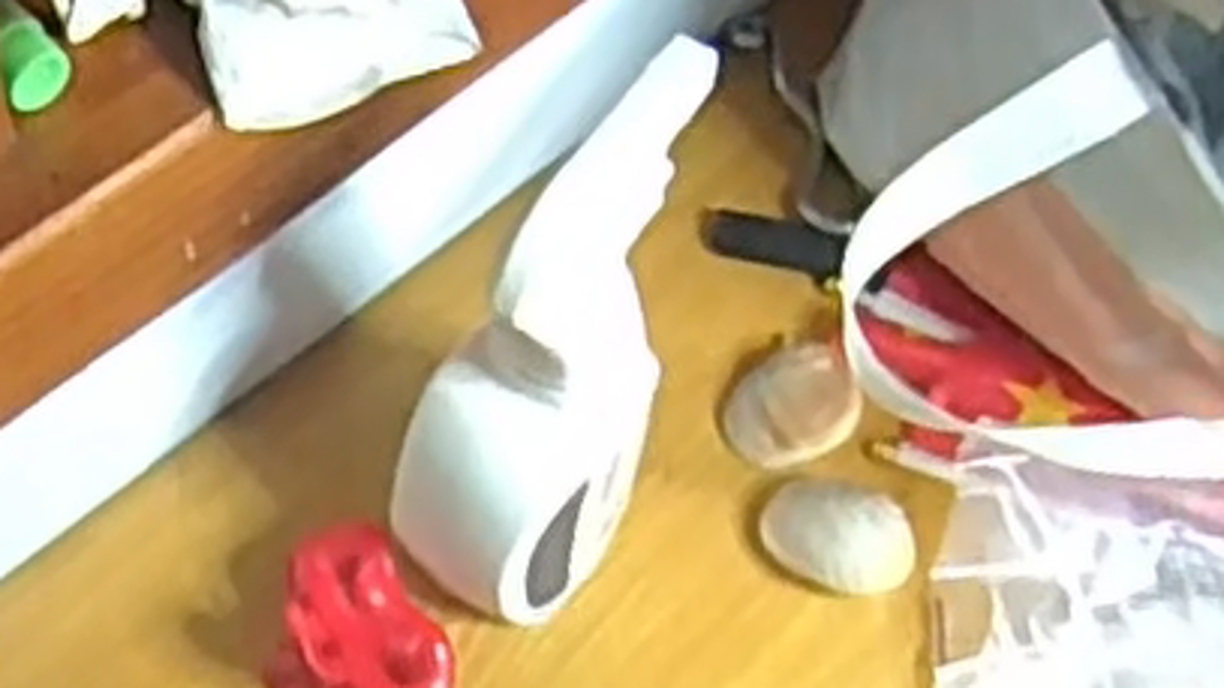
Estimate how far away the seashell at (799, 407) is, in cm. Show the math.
Edge pixels: (721, 407), (862, 407)
Actual size ≈ 5.3 cm
Apparent size = 862 - 721 = 141 px
Focal length ≈ 1960 px
Depth = focal length × actual size / apparent size = 1960 × 5.3 / 141 = 73.7 cm
